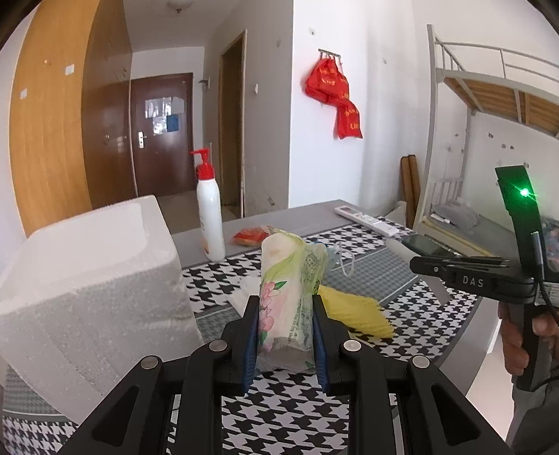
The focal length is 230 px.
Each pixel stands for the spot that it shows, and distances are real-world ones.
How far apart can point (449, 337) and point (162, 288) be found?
341mm

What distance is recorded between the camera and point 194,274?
14.53 inches

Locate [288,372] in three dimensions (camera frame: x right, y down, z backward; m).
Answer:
(0.009, 0.152, -0.208)

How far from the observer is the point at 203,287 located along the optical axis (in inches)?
13.33

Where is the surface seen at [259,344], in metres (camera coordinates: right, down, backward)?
(-0.009, 0.051, -0.091)

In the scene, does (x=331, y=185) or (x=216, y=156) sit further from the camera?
(x=216, y=156)

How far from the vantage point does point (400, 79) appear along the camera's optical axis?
1.655 meters

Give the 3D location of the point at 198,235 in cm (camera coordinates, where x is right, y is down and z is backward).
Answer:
(-18.6, 1.7, -50.3)

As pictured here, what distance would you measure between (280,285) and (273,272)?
0.010 metres

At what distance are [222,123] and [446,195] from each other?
247.4 cm

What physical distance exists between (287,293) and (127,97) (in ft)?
12.328

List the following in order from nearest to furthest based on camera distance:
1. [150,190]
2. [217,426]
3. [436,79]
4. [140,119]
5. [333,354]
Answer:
[217,426]
[333,354]
[436,79]
[140,119]
[150,190]

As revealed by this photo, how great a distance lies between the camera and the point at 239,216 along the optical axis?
8.369 ft

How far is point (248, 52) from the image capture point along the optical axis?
1622 millimetres

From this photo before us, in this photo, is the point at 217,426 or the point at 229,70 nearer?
the point at 217,426

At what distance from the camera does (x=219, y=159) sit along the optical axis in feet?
9.138

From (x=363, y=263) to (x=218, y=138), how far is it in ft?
8.951

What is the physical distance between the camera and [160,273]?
0.371ft

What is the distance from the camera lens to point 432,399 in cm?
4.2

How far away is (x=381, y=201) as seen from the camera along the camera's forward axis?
2.100 m

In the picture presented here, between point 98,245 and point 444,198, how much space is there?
2.020 meters

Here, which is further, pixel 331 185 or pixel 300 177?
pixel 331 185

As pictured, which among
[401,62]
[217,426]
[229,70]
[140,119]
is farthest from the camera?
[140,119]
